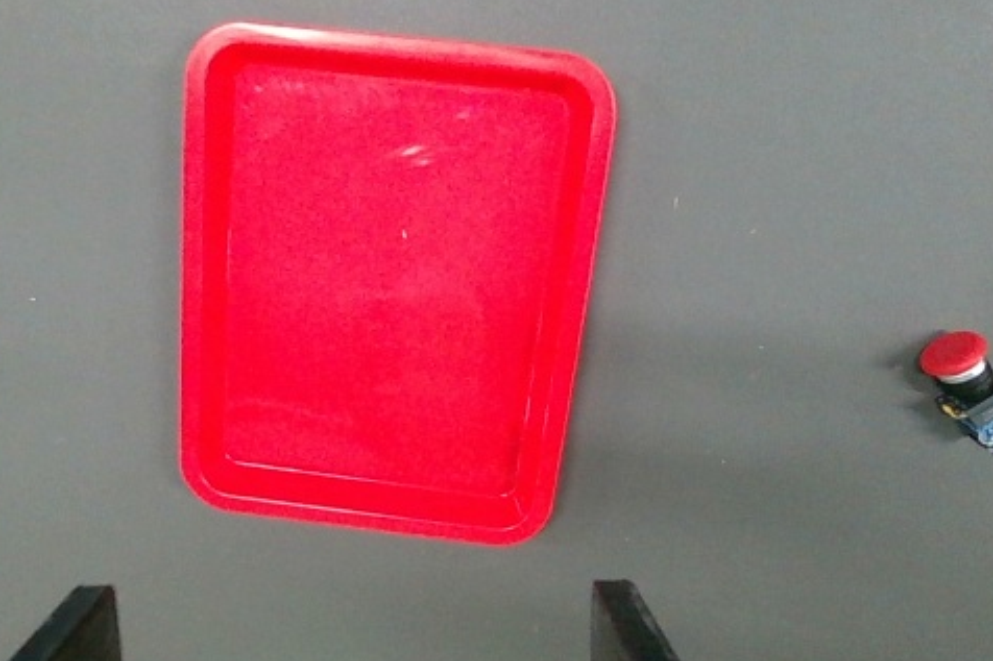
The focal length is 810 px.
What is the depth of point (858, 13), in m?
0.482
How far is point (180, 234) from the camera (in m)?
0.559
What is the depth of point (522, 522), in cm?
56.8
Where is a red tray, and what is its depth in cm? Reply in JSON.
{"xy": [399, 49], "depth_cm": 49.8}
